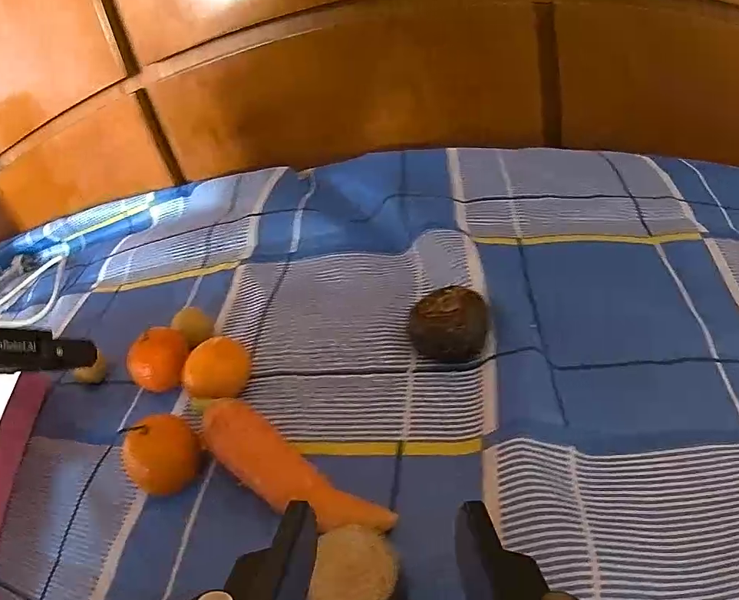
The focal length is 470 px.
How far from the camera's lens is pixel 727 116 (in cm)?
35.1

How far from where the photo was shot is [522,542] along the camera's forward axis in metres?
0.15

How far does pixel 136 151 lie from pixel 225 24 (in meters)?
0.18

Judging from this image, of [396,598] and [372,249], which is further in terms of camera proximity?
[372,249]

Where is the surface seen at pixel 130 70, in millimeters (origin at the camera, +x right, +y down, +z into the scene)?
(-248, -254, 411)

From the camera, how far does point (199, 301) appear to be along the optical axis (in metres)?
0.33

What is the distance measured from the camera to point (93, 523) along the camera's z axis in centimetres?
19.6

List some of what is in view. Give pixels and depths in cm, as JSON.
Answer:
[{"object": "dark fruit", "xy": [447, 322], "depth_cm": 22.9}, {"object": "carrot", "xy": [287, 466], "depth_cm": 18.2}]

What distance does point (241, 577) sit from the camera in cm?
7.8

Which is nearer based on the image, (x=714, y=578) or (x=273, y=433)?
(x=714, y=578)

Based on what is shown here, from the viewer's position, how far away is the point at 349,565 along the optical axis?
137 mm

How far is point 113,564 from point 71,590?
0.03 metres

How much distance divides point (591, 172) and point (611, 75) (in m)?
0.12

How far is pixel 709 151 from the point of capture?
0.38 metres

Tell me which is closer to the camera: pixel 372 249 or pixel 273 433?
pixel 273 433

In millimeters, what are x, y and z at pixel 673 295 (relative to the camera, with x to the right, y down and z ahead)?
(177, -10, 237)

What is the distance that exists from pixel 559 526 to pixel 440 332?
0.11 metres

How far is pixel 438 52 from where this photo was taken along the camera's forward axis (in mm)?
382
